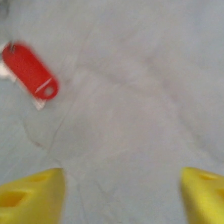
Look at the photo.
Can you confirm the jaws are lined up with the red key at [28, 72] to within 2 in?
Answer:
nope
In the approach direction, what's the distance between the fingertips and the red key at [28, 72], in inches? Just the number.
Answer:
2.8
